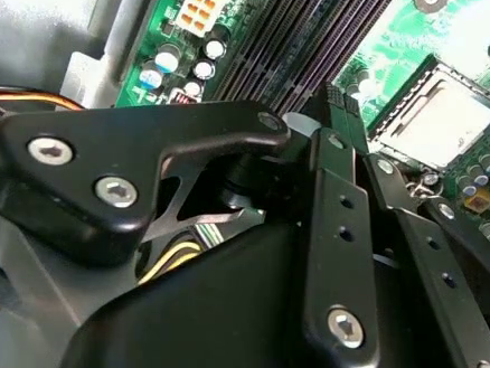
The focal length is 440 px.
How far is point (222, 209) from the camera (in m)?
0.112
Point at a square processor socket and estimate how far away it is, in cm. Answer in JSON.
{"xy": [436, 116], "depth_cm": 17.6}
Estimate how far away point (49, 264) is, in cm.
6.7
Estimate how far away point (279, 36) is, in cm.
15.4
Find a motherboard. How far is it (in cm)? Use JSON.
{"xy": [489, 25], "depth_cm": 16.0}
